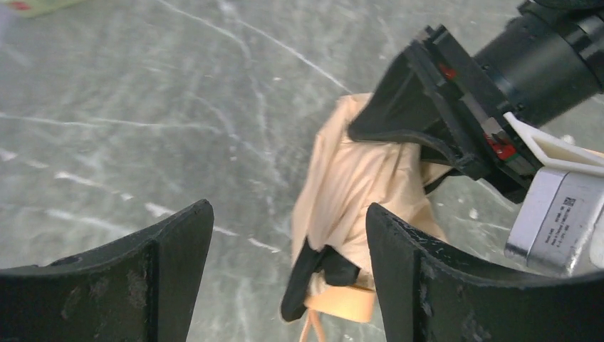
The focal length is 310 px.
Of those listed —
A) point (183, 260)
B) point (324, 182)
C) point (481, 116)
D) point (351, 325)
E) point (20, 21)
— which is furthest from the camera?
point (20, 21)

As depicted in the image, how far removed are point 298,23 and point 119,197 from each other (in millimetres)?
261

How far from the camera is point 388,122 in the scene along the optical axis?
0.707ft

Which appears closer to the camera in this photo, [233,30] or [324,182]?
[324,182]

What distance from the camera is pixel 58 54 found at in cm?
35.9

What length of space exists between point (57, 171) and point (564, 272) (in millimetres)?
421

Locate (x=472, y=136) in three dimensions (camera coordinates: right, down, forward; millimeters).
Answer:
(90, -19, 160)

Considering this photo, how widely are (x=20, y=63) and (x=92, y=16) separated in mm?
103

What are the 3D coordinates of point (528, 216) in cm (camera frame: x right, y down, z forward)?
(9.2, 1.8, 12.4)

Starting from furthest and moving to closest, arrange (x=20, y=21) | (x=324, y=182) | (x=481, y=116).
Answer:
1. (x=20, y=21)
2. (x=324, y=182)
3. (x=481, y=116)

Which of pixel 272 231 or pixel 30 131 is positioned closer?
pixel 272 231

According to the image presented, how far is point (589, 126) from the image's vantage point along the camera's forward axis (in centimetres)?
26.9

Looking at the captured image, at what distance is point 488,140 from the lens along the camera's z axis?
0.157 m

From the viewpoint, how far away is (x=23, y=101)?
35.1cm

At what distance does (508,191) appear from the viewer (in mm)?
180

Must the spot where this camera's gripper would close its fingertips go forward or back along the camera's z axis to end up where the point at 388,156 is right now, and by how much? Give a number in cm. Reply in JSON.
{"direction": "forward", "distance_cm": 7.0}

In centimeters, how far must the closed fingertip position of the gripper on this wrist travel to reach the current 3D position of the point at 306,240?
8.2

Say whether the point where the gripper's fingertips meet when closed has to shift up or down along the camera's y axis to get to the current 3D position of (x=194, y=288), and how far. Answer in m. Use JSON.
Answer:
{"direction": "down", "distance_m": 0.030}

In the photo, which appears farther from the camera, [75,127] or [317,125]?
[75,127]

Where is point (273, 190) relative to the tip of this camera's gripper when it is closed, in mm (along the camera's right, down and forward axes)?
(-20, -1, 145)

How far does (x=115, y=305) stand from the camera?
0.070 metres

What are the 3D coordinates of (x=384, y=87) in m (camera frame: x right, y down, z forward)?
(0.061, -0.062, 0.222)

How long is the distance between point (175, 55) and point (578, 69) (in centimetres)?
34.3

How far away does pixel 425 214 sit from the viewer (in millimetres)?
236

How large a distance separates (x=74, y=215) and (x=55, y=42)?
0.702 ft

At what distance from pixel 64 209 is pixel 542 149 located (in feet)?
1.315

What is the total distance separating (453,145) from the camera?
16.7 cm
